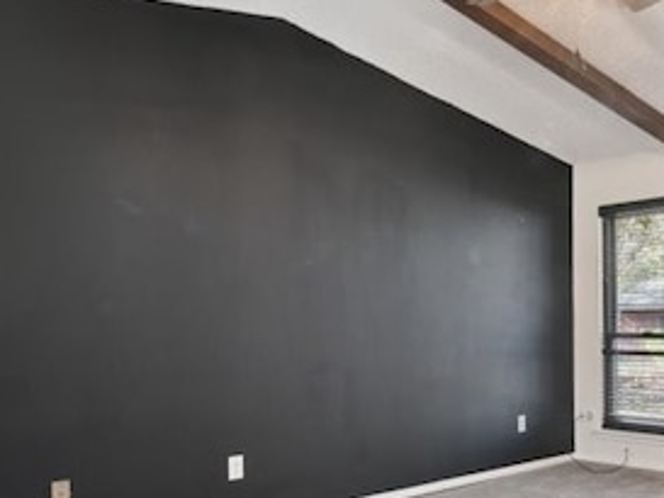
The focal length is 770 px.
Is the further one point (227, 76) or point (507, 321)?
point (507, 321)

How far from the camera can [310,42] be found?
479 centimetres

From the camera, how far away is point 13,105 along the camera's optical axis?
12.9 feet

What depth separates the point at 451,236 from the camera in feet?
17.2

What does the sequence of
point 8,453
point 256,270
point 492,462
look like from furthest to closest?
1. point 492,462
2. point 256,270
3. point 8,453

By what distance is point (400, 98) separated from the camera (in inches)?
202

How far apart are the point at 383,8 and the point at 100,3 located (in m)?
1.38

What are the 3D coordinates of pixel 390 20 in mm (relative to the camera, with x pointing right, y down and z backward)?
(359, -1270, -4501)

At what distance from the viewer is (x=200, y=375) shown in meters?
4.24

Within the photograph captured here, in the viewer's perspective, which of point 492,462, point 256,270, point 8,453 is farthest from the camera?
point 492,462

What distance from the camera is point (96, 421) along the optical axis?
13.0ft

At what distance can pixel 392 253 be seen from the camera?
4.96 metres

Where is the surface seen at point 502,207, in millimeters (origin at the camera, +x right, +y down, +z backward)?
(1254, -302, -5572)

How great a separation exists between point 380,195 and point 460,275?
83cm

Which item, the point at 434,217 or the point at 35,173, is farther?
the point at 434,217

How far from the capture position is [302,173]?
4.67 meters

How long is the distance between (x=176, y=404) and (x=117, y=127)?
1404mm

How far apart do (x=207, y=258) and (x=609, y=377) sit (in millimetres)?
3240

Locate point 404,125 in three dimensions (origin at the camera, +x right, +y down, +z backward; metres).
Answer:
(0.50, -0.79, -5.12)

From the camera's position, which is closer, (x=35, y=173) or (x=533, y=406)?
(x=35, y=173)

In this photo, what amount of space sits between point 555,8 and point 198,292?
240 cm

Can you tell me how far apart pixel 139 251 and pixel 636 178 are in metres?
3.54

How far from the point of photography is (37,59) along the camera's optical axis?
4.02 m
